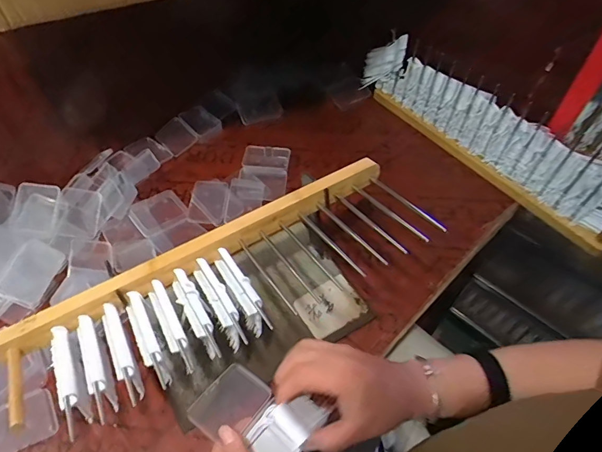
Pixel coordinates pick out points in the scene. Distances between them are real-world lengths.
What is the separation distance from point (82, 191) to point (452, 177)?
631 millimetres

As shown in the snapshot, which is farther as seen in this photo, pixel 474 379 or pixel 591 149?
pixel 591 149

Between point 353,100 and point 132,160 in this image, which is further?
point 353,100

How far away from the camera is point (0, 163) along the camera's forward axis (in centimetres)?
60.6

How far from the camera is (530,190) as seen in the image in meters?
0.692

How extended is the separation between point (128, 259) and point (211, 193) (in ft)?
0.571

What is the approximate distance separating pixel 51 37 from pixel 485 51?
821 millimetres

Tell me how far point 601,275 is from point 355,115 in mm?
606

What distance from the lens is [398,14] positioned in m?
0.730

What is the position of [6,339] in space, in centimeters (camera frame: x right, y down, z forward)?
(-30.6, 11.8, 39.7)

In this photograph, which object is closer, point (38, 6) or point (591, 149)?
point (38, 6)

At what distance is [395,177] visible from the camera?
72.2 cm

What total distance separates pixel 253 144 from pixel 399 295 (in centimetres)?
39.6

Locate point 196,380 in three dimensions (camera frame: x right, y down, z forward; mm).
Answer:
(-139, 203, 524)

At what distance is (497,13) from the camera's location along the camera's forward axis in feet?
2.137

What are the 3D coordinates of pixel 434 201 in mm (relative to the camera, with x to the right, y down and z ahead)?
(218, -40, 701)

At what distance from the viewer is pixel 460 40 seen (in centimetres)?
75.3

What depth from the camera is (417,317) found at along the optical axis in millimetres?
587

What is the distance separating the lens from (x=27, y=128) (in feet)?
1.988

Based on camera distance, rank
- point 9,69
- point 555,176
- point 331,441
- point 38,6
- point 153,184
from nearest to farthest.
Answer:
point 331,441, point 38,6, point 9,69, point 555,176, point 153,184

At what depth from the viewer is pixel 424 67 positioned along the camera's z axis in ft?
2.478

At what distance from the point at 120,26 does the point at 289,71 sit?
35.4 centimetres

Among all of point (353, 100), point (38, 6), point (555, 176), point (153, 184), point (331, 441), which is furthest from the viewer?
point (353, 100)
